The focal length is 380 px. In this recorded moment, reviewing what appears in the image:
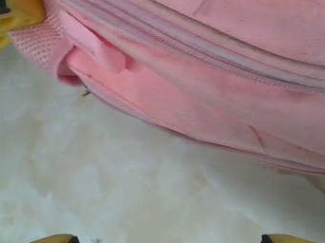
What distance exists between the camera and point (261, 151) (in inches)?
6.03

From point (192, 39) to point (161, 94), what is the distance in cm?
4.4

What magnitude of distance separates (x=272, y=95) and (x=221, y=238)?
0.349 feet

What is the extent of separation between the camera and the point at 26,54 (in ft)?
0.720

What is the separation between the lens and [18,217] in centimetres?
24.9

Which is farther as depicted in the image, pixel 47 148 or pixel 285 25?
pixel 47 148

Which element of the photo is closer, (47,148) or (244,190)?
(244,190)

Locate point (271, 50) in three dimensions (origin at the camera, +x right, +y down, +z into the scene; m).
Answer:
(0.036, -0.023, 0.122)

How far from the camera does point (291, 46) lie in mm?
118

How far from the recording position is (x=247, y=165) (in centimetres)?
21.0

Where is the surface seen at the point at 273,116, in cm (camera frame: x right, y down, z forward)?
(3.9, -0.2, 13.0)

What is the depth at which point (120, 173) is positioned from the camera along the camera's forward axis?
23.3 cm

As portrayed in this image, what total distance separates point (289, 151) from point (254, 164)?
0.066 meters

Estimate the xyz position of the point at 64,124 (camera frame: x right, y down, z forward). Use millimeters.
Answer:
(-67, 2, 256)

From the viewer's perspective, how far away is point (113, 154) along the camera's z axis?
9.37 inches

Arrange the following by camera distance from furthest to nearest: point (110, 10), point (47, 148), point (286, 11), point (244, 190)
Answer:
point (47, 148) → point (244, 190) → point (110, 10) → point (286, 11)

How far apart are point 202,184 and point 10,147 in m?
0.141

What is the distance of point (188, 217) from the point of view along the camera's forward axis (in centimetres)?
21.3

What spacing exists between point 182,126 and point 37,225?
0.131m

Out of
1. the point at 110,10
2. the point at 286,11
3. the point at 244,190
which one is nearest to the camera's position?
the point at 286,11

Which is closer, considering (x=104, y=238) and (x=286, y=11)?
(x=286, y=11)

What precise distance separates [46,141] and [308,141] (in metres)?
0.181

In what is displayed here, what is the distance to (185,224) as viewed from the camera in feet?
0.697
